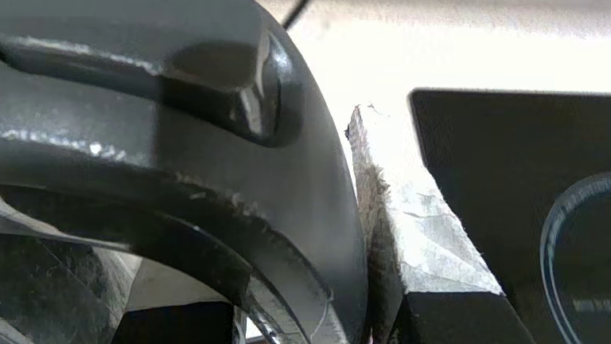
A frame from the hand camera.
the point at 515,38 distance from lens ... 18.3 in
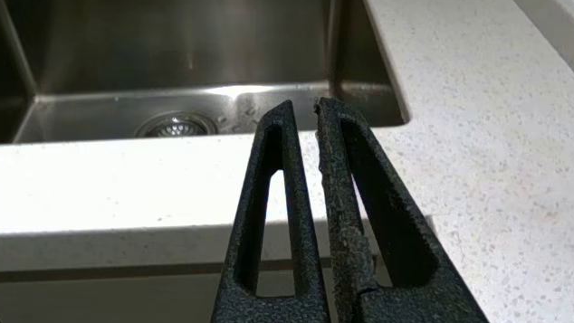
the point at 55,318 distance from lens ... 18.0 in
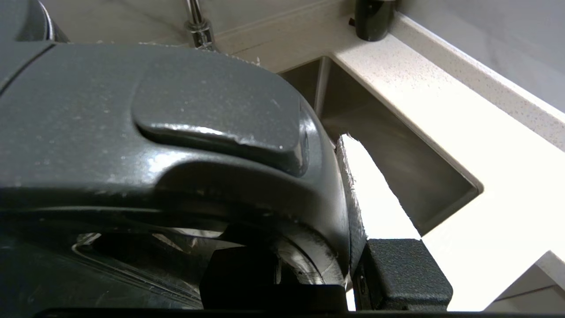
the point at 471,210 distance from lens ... 16.7 in
